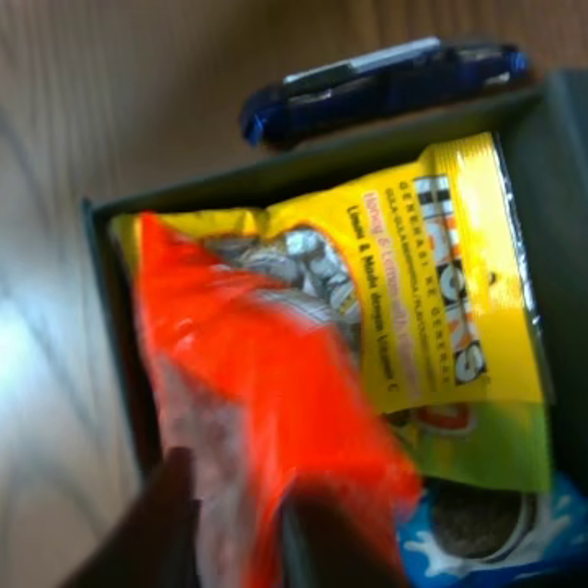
### After going 28 centimeters forward, am I still short of the yellow packet @ <391, 244>?
no

### After going 20 centimeters forward, am I still short of the green packet @ <476, 443>?
no

### After going 20 centimeters forward, am I still short of the blue snack wrapper @ <485, 538>?
no

### Is the gripper's aim off the yellow packet @ <391, 244> by no more than 4.9 centimeters?
no

### Along the hand's up/down axis, how far is the blue snack wrapper @ <485, 538> from the gripper's pointing line in centimeters? Answer in a sentence.
In the gripper frame, the vertical correction needed to align with the blue snack wrapper @ <485, 538> is 11.0 centimeters down.

### Operator check: the green packet @ <476, 443> left or right of TCP? Answer in a sentence.
Relative to the end effector, the green packet @ <476, 443> falls on the right.

### Please say if the blue snack wrapper @ <485, 538> is on the left or right of the tool. Answer in a sentence.
To reach the blue snack wrapper @ <485, 538>, the hand has to go right.

